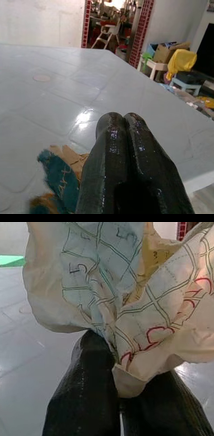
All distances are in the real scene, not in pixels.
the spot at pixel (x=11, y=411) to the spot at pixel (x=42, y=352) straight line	124 millimeters.
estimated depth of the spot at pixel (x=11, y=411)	302 millimeters.
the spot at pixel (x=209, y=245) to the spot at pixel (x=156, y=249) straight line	28 millimeters.
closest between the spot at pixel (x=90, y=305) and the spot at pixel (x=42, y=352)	The spot at pixel (x=90, y=305).
